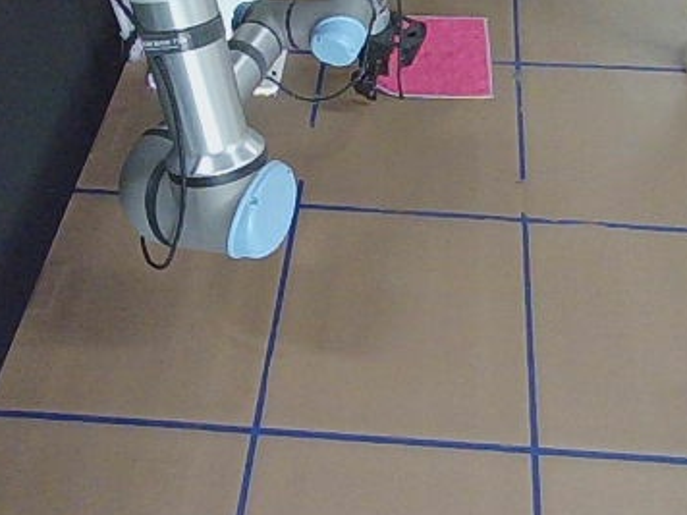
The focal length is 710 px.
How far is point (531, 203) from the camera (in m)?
1.26
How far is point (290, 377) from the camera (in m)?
1.07
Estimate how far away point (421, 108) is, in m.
1.40
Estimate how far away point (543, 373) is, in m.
1.08
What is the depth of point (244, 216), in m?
0.79
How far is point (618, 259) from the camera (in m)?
1.19
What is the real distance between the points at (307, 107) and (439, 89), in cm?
26.3
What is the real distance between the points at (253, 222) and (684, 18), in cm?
119.3
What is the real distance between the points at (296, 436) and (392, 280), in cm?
29.4
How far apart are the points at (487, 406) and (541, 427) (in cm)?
8.2
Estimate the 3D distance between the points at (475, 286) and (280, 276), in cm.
32.0
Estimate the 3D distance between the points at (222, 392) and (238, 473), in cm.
12.4
